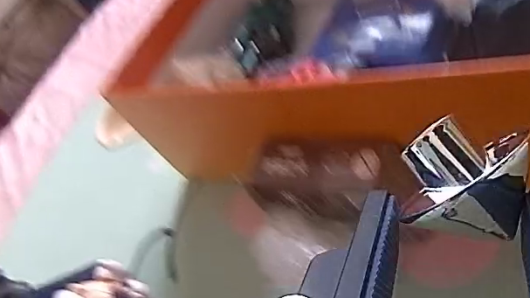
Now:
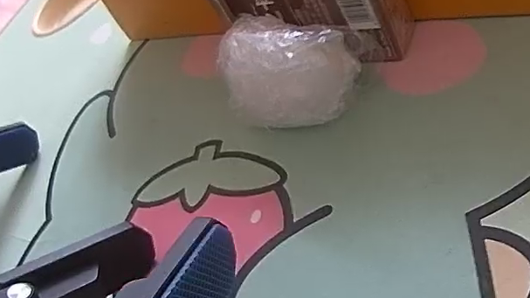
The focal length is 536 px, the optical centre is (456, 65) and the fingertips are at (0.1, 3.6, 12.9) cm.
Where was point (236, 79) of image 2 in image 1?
[268, 279]
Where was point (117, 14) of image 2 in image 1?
[167, 156]
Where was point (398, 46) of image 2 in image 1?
[419, 230]
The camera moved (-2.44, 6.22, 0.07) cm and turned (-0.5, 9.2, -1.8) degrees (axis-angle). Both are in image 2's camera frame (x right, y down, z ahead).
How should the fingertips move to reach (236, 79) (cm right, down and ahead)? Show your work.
Same point in image 1: (268, 279)
Lens distortion: too large to triangulate
Depth ≈ 14.8 cm
Right of the camera ≈ -6.5 cm
Down from the camera ≈ 0.4 cm
From the fingertips = (right, down, depth) − fingertips = (-6.5, 0.4, 14.8) − (0.1, 3.6, 12.9) = (-6.6, -3.2, 1.9) cm
Between the fingers? no
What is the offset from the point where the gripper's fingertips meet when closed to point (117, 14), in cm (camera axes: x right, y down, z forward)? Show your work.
Same point in image 1: (167, 156)
Lens distortion: too large to triangulate
Depth ≈ 21.0 cm
Right of the camera ≈ -15.6 cm
Down from the camera ≈ -2.3 cm
From the fingertips = (right, down, depth) − fingertips = (-15.6, -2.3, 21.0) − (0.1, 3.6, 12.9) = (-15.7, -5.9, 8.1) cm
Between the fingers? no
